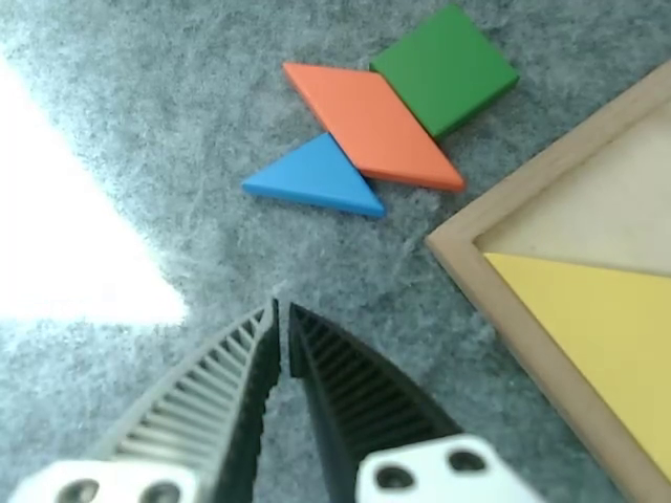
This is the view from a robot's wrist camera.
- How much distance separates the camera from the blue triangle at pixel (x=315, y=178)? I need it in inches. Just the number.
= 5.4
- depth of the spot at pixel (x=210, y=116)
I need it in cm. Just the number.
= 15.3
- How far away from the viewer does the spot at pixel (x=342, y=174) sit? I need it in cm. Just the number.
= 13.9
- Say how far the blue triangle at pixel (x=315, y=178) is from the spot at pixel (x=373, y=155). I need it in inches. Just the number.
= 0.7
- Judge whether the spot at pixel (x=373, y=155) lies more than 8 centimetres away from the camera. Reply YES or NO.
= YES
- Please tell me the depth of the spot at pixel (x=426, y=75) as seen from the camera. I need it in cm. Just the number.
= 14.4
